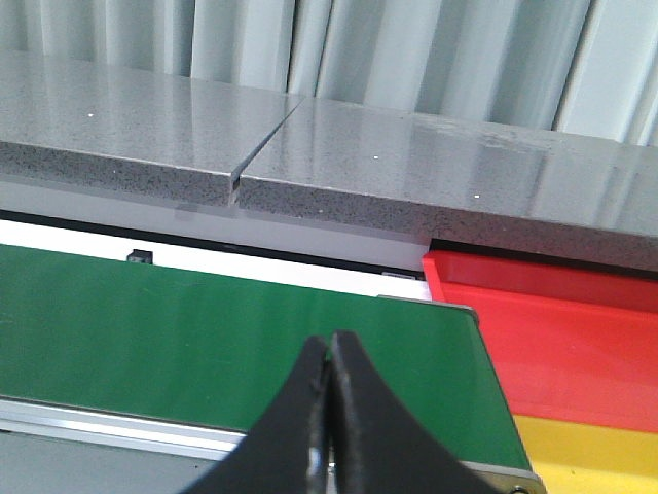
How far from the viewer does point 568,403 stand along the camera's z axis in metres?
0.409

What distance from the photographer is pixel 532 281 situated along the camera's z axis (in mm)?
558

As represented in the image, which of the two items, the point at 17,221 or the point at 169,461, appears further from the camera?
the point at 17,221

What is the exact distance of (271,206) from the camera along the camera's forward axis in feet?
1.778

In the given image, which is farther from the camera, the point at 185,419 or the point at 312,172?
the point at 312,172

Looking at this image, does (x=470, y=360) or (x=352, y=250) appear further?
(x=352, y=250)

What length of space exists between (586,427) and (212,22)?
1.044 meters

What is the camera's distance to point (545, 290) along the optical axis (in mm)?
561

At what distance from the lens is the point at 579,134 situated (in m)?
1.095

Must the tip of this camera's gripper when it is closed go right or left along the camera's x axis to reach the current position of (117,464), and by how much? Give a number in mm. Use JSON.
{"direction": "left", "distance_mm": 111}

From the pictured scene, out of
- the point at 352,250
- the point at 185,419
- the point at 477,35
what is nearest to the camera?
the point at 185,419

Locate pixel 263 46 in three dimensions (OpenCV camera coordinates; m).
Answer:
(-0.134, -0.403, 1.091)

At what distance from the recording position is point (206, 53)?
1.120 m

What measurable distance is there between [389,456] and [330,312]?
295 millimetres

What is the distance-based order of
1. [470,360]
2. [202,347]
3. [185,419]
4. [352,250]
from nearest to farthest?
[185,419] → [202,347] → [470,360] → [352,250]

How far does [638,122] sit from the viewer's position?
1072 millimetres

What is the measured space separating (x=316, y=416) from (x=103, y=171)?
0.526 metres

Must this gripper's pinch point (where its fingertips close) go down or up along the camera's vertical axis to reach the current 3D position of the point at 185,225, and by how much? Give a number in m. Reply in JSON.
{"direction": "up", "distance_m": 0.042}

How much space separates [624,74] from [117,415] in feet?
3.742

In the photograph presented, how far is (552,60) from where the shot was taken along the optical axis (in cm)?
106.0

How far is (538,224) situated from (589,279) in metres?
0.094

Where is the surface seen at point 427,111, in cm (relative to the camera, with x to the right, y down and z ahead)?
(22.8, -27.8, 114.7)

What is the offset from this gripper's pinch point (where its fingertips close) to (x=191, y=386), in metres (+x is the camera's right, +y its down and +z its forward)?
(-0.076, 0.050, 0.160)

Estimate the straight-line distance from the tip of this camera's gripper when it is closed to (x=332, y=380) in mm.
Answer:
26

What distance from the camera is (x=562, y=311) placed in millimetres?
549

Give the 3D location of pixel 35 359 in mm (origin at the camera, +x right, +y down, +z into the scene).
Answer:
(-159, 68, 280)

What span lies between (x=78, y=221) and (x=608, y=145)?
95.8cm
